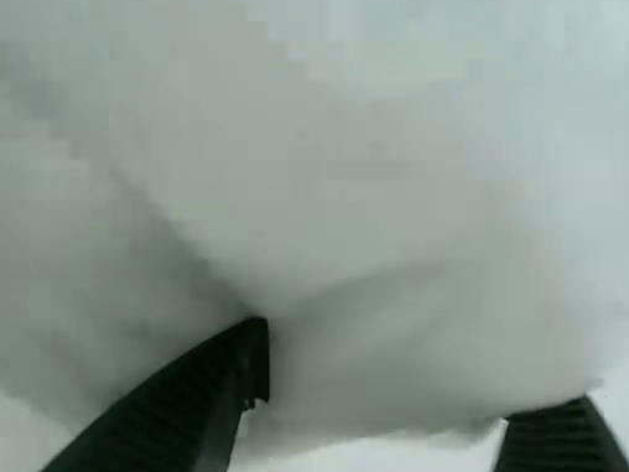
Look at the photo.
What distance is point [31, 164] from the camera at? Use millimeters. 126 mm.
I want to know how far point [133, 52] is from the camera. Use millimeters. 125 mm.
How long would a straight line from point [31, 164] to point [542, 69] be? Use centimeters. 11.7 cm.
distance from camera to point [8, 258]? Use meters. 0.126 m.
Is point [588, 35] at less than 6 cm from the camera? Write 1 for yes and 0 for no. 0
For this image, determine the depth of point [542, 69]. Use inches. 5.0 in.
